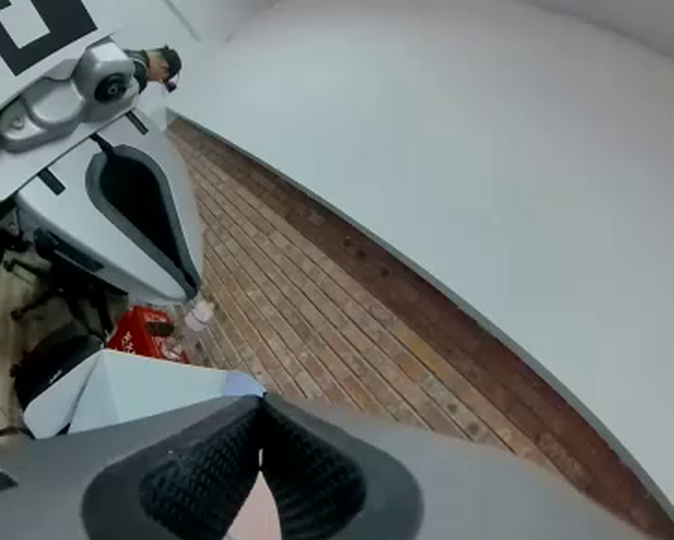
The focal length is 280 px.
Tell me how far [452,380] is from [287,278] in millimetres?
763

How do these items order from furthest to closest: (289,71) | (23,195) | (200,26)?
(200,26) > (289,71) > (23,195)

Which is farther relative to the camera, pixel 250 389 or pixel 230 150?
pixel 230 150

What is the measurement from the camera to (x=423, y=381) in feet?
3.074

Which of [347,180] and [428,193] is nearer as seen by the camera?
[428,193]

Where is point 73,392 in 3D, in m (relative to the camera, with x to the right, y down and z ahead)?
(-0.649, 0.340, 0.484)

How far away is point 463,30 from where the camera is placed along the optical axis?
51.35 inches

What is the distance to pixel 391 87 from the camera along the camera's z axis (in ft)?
4.215

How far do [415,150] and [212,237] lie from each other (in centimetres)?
116.8

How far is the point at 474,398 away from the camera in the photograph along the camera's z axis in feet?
2.854

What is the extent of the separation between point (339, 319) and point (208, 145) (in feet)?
5.832

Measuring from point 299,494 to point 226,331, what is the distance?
1268 mm

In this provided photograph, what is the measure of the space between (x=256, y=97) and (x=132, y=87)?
1.979m

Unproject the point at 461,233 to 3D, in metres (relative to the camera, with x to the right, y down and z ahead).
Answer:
(0.412, -0.113, 0.924)

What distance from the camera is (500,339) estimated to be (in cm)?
83.6

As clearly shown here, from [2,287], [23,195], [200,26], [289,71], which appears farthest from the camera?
[200,26]

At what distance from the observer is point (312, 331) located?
111.9 centimetres

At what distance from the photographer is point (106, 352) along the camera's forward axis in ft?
1.706

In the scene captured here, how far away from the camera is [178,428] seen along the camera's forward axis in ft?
0.233

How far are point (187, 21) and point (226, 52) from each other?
57.4 cm

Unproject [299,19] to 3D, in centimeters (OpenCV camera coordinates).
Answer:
(-20.5, -228.9, 202.7)

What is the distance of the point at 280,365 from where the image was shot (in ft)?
3.604

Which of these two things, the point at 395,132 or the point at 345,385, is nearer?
the point at 345,385
